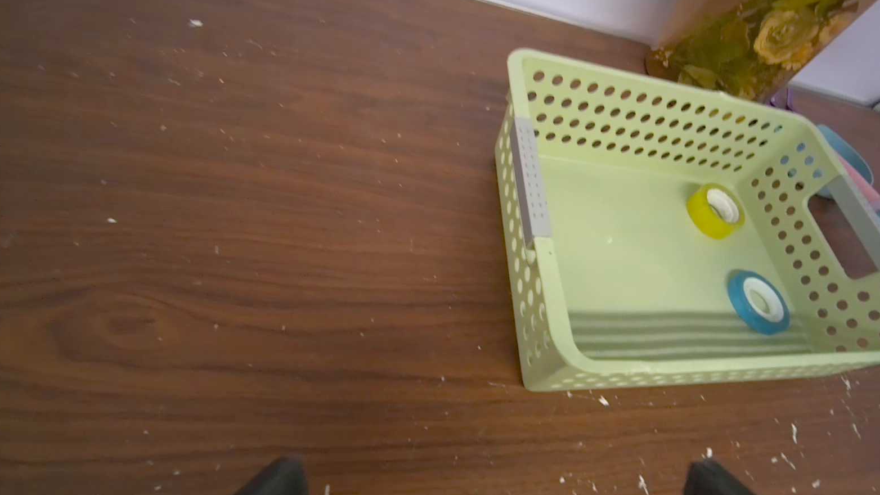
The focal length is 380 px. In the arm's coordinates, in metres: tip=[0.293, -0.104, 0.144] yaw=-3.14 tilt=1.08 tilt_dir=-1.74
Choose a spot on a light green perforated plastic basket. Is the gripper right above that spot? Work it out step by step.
Light green perforated plastic basket: at (610, 145)
Spot straight below the gripper: (420, 489)
Gap right in the image ≈ 0.143 m
Gap up in the image ≈ 0.257 m
Image right, in the arm's axes = (cos(yaw), sin(yaw)) = (cos(-3.14), sin(-3.14)) = (-1.000, -0.002)
Image up, in the arm's axes = (-sin(yaw), cos(yaw)) = (0.002, -1.000)
Move = gap right · image right + gap up · image up = 0.143 · (-1.000, -0.002) + 0.257 · (0.002, -1.000) = (-0.142, -0.257) m
New position = tip + move = (0.293, -0.104) + (-0.142, -0.257) = (0.151, -0.361) m
Distance to move = √((-0.142)² + (-0.257)²) = 0.294 m
Lined up (within 0.02 m)? 0.294 ≥ 0.02, so no
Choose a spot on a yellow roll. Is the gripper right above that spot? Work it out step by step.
Yellow roll: at (715, 211)
Spot straight below the gripper: (420, 489)
Gap right in the image ≈ 0.268 m
Gap up in the image ≈ 0.227 m
Image right, in the arm's axes = (cos(yaw), sin(yaw)) = (cos(-3.14), sin(-3.14)) = (-1.000, -0.002)
Image up, in the arm's axes = (-sin(yaw), cos(yaw)) = (0.002, -1.000)
Move = gap right · image right + gap up · image up = 0.268 · (-1.000, -0.002) + 0.227 · (0.002, -1.000) = (-0.268, -0.228) m
New position = tip + move = (0.293, -0.104) + (-0.268, -0.228) = (0.025, -0.332) m
Distance to move = √((-0.268)² + (-0.228)²) = 0.352 m
Lined up (within 0.02 m)? 0.352 ≥ 0.02, so no
